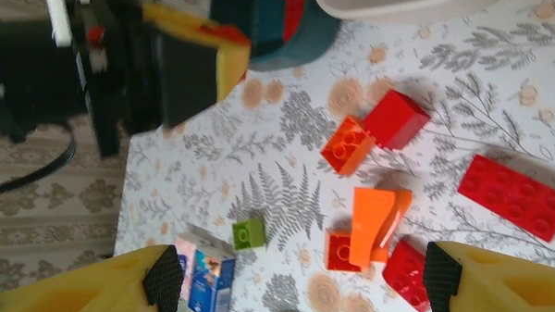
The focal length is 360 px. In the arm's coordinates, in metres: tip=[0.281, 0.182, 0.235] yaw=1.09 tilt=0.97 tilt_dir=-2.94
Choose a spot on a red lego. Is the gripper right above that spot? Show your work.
Red lego: pixel (514, 196)
Going straight down, the gripper lands at: (516, 227)
Offset right in the image ≈ 0.006 m
Offset up in the image ≈ 0.020 m
Image right, in the arm's axes = (cos(yaw), sin(yaw)) = (cos(1.09), sin(1.09)) = (0.462, 0.887)
Image up, in the arm's axes = (-sin(yaw), cos(yaw)) = (-0.887, 0.462)
Move = offset right * image right + offset up * image up = 0.006 * (0.462, 0.887) + 0.020 * (-0.887, 0.462) = (-0.015, 0.015) m
New position = tip + move = (0.281, 0.182) + (-0.015, 0.015) = (0.266, 0.197) m
Length of the move = sqrt((-0.015)^2 + 0.015^2) = 0.021 m
Lined up (within 0.02 m)? 0.021 >= 0.02, so no
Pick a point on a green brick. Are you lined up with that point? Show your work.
Green brick: pixel (250, 232)
Going straight down, the gripper lands at: (516, 227)
Offset right in the image ≈ -0.258 m
Offset up in the image ≈ -0.004 m
Image right, in the arm's axes = (cos(yaw), sin(yaw)) = (cos(1.09), sin(1.09)) = (0.462, 0.887)
Image up, in the arm's axes = (-sin(yaw), cos(yaw)) = (-0.887, 0.462)
Move = offset right * image right + offset up * image up = -0.258 * (0.462, 0.887) + (-0.004) * (-0.887, 0.462) = (-0.116, -0.231) m
New position = tip + move = (0.281, 0.182) + (-0.116, -0.231) = (0.165, -0.049) m
Length of the move = sqrt((-0.116)^2 + (-0.231)^2) = 0.258 m
Lined up (within 0.02 m)? 0.258 >= 0.02, so no
